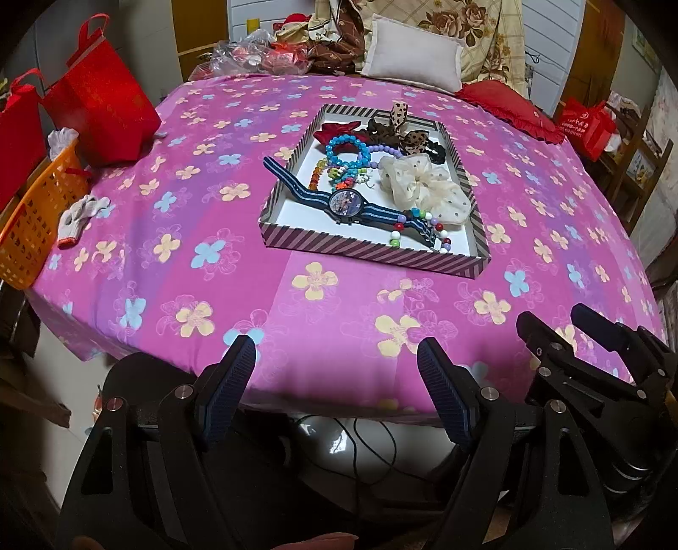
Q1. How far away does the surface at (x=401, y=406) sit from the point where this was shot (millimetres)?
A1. 186

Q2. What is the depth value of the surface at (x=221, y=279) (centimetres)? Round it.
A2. 24

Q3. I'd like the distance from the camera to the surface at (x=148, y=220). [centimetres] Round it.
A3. 28

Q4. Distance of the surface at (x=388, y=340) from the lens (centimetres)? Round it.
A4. 22

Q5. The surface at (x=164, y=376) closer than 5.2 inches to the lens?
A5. no

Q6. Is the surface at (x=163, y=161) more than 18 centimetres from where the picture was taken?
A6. yes

